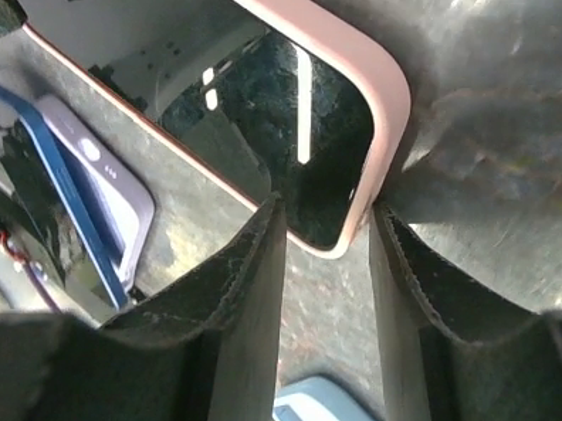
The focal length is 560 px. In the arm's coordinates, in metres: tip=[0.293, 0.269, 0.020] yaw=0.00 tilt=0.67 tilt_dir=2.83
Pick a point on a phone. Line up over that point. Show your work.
Phone: at (267, 91)
Where the gripper would land: (327, 212)
Error right in the picture: about -0.015 m
Error up in the picture: about 0.034 m
Picture right, in the arm's axes = (cos(yaw), sin(yaw)) = (cos(0.00), sin(0.00)) = (1.000, 0.000)
Picture up, in the arm's axes = (-sin(yaw), cos(yaw)) = (0.000, 1.000)
Move = error right * picture right + error up * picture up = -0.015 * (1.000, 0.000) + 0.034 * (0.000, 1.000) = (-0.015, 0.034) m
Target = tip + move = (0.293, 0.269) + (-0.015, 0.034) = (0.278, 0.303) m
Distance to move = sqrt((-0.015)^2 + 0.034^2) = 0.037 m
Lined up before the move (within 0.02 m)? 0.037 >= 0.02, so no
